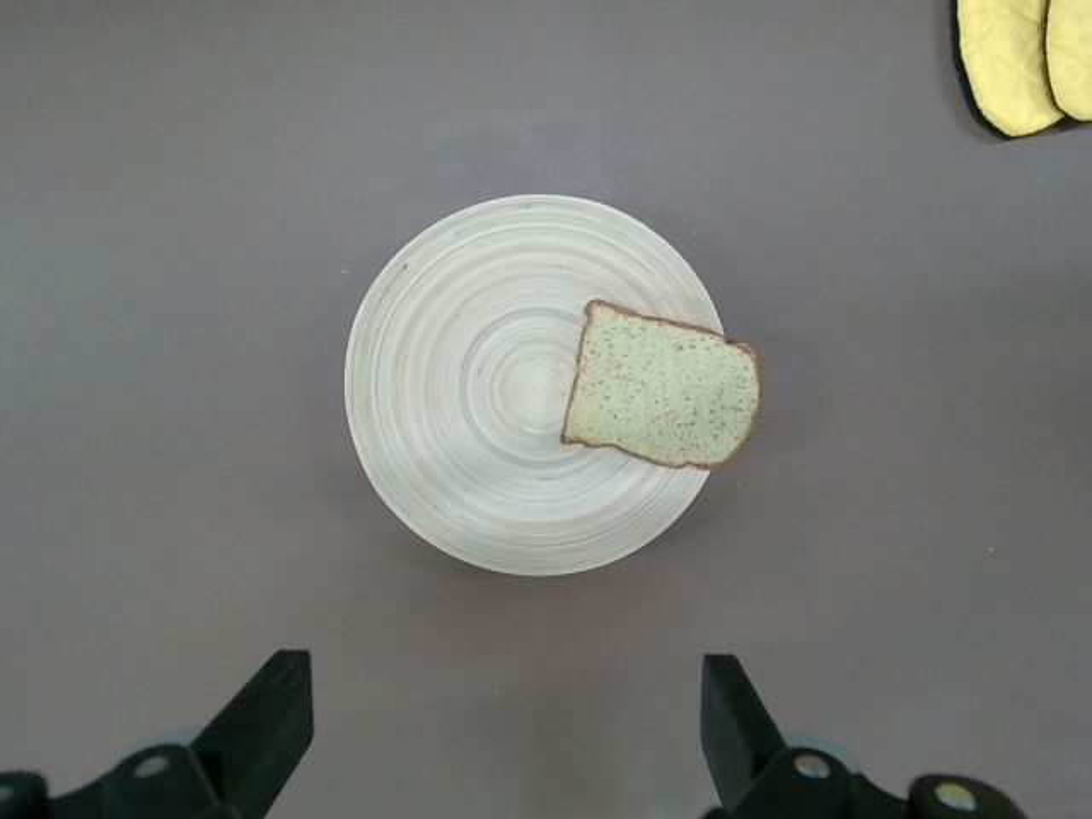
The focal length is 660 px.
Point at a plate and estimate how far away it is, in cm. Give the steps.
Position in the image: (464, 340)
Edges: (512, 571), (547, 194)
Apparent span = √((547 − 512)² + (571 − 194)²) = 379 px
Physical span ≈ 30.4 cm
Depth = focal length × physical span ÷ apparent span = 660 × 30.4 ÷ 379 = 52.9 cm
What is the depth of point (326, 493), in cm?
56.4
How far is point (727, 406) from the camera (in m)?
0.510
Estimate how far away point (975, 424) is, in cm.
55.7
